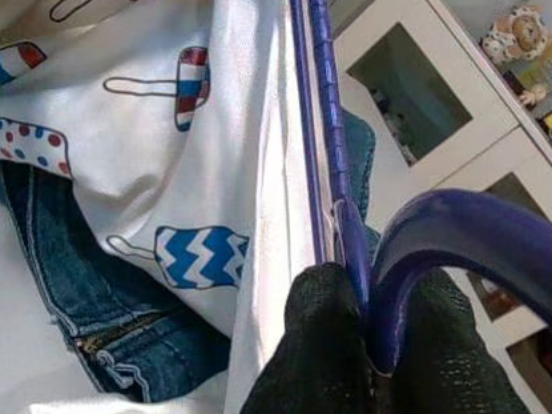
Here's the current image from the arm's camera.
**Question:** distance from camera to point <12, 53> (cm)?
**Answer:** around 25.2 centimetres

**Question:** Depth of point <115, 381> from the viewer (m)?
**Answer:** around 0.269 metres

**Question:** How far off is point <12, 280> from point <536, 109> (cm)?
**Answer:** around 127.0 centimetres

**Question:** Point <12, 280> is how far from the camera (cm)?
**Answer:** around 26.9 centimetres

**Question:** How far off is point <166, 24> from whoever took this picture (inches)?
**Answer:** around 9.5 inches

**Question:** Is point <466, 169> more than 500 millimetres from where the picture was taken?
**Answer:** yes

